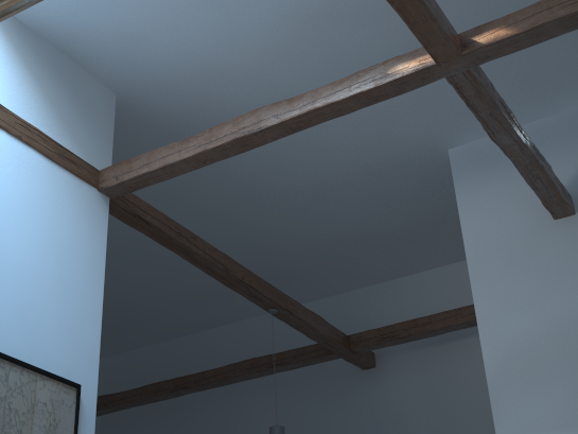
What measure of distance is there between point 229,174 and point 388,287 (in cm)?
231

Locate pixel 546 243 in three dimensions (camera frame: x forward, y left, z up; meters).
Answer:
(5.90, -1.58, -0.16)

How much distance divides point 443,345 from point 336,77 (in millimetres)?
3014

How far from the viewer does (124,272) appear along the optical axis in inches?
315

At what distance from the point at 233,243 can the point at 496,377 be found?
2.63m

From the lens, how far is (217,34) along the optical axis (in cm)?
532

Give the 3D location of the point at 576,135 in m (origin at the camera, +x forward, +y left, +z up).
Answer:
(6.08, -1.83, 0.53)

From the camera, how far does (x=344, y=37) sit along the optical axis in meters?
5.41

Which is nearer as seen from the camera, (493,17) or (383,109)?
(493,17)

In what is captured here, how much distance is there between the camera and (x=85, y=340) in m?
4.89

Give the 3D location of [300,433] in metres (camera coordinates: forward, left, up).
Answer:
(8.23, -0.09, -1.85)

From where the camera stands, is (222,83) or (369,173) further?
(369,173)

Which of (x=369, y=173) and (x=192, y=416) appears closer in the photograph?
(x=369, y=173)

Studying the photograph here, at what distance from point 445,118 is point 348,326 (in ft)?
9.14

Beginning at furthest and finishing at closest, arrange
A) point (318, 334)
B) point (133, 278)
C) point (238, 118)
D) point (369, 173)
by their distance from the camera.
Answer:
point (133, 278), point (318, 334), point (369, 173), point (238, 118)

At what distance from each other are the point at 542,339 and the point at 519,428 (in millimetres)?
534

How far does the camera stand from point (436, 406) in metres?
7.71

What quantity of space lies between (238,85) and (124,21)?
89 cm

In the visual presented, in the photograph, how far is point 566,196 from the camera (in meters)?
5.79

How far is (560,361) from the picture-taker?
557 centimetres

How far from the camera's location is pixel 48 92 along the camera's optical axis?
204 inches

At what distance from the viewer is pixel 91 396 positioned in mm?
4825

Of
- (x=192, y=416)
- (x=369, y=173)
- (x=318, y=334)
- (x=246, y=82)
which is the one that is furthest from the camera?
(x=192, y=416)
